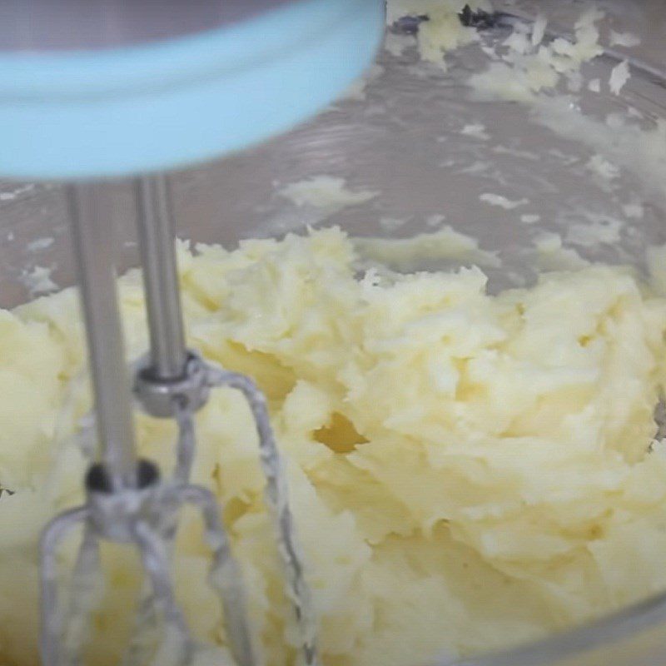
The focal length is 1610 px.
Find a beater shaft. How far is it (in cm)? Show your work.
Location: (102, 327)
Edge pixels: (87, 185), (120, 487)
Apparent span = √((120 - 87)² + (487 - 185)²) = 304 px
Actual span ≈ 6.3 cm
Distance = focal length × actual span / apparent span = 1610 × 6.3 / 304 = 33.4 cm
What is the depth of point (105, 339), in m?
0.336
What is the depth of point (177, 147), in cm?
28.4
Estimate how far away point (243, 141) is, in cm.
29.1
